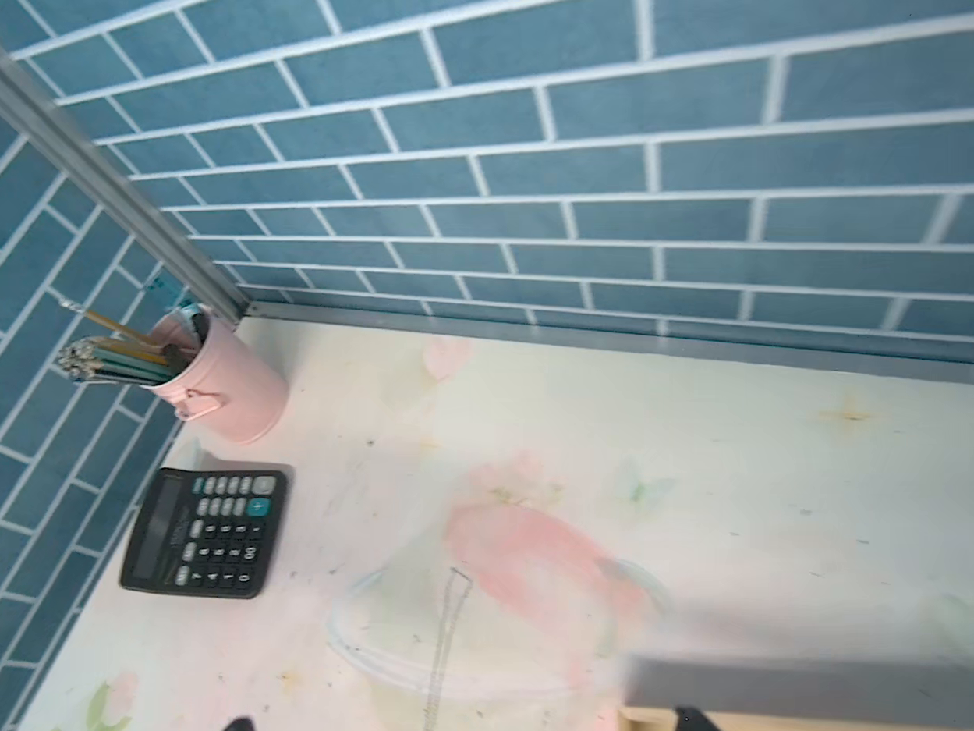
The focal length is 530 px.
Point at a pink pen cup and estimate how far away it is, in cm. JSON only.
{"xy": [228, 392], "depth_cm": 51.9}
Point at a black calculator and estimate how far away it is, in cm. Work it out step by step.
Pixel: (203, 541)
Edges: (200, 595), (208, 471)
Span in the image = sqrt((208 - 200)^2 + (595 - 471)^2) = 124 px
True span: about 11.7 cm
Depth = focal length * true span / span in the image = 530 * 11.7 / 124 = 50.0 cm
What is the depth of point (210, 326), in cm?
48.7
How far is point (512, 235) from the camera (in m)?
0.43
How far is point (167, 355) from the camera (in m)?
0.48
